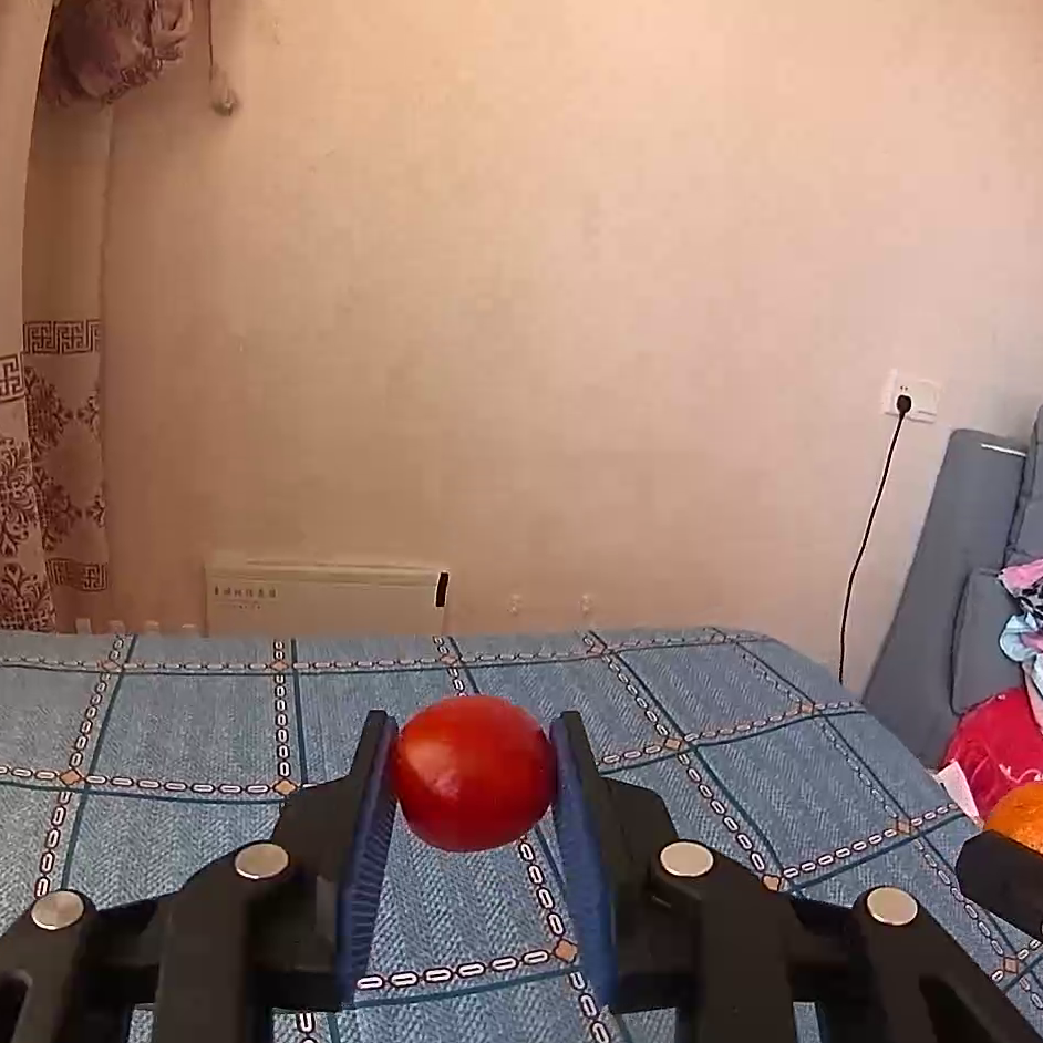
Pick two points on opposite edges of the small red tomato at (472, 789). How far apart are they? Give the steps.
True size ≈ 2.6 cm
Endpoints: (472, 695), (472, 850)
Size in the image = 850 - 695 = 155 px
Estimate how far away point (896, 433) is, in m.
1.22
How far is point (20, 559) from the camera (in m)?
0.64
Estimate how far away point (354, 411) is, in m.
1.04
